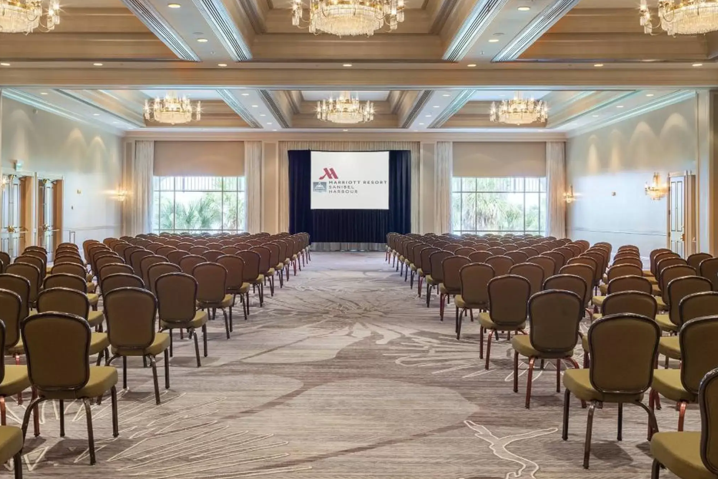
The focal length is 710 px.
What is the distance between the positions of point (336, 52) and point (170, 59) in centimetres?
292

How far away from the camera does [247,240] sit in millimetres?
14683

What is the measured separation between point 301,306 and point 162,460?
701cm

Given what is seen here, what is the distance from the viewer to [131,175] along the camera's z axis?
23.5 meters

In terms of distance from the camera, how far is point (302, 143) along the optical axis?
2372 centimetres

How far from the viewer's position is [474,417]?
5087 millimetres

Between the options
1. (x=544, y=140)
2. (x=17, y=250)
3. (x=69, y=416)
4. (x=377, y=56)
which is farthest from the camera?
(x=544, y=140)

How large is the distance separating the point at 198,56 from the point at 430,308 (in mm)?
5731

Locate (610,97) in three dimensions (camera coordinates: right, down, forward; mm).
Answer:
(5790, -3279, 16430)

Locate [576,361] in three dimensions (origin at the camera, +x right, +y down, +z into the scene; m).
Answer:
(2.16, 1.20, 7.14)

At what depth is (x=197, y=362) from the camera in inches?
267

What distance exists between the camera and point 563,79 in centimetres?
1304

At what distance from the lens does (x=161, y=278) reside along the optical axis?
655 centimetres

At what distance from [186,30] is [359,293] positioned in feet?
17.8

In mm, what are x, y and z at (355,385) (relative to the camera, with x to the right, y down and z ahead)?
(-28, 1216, 5991)

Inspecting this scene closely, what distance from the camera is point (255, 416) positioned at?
504 cm

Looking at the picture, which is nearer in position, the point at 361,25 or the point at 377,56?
the point at 361,25

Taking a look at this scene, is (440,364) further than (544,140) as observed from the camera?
No

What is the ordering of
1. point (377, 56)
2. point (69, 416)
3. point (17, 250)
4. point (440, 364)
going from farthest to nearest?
point (17, 250) → point (377, 56) → point (440, 364) → point (69, 416)

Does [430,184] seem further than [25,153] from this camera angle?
Yes

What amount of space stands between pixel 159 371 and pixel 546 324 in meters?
3.48

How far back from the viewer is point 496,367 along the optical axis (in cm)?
677

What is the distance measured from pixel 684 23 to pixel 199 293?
613 cm
